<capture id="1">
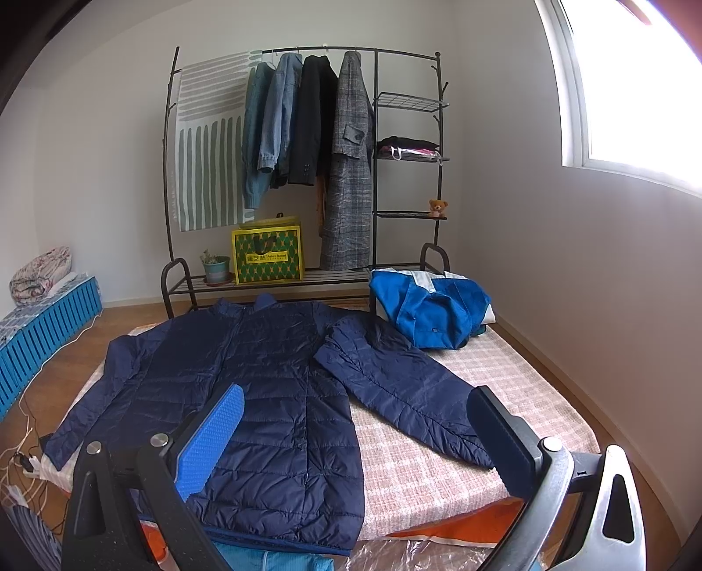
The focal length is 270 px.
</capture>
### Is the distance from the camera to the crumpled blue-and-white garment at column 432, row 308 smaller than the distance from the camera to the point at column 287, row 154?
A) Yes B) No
A

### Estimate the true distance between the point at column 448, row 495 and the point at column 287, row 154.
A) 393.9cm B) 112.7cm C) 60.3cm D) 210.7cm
B

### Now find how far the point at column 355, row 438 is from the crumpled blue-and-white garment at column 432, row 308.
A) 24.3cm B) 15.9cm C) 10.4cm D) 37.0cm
D

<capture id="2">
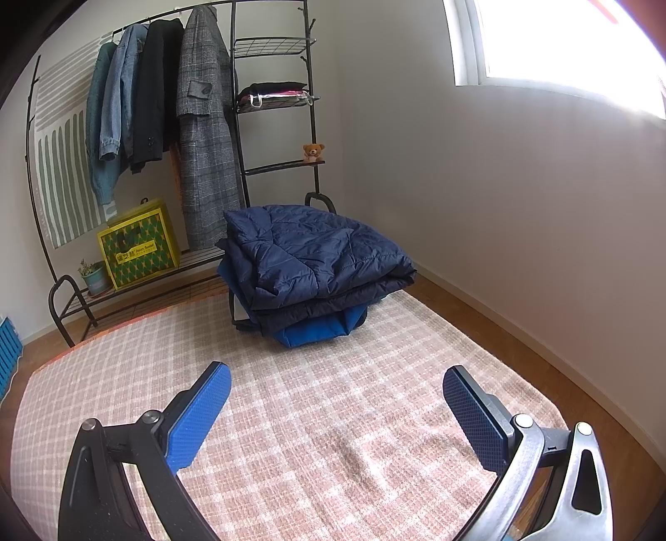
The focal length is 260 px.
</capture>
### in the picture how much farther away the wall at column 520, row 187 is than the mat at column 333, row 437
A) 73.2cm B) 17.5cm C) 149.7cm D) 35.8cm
D

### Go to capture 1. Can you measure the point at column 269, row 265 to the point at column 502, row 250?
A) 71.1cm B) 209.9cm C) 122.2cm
C

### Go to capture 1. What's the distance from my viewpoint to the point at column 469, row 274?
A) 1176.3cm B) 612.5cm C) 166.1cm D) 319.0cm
C

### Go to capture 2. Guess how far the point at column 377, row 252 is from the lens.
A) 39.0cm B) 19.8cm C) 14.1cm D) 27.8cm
A

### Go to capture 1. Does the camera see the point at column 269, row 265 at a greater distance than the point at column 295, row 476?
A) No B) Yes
B

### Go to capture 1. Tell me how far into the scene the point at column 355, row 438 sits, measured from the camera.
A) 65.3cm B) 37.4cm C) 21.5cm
B

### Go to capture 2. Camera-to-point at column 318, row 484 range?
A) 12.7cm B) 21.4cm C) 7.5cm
B

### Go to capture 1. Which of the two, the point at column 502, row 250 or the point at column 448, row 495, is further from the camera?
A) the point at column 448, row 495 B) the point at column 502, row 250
B

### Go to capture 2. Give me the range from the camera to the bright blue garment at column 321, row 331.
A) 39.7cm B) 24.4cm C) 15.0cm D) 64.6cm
A

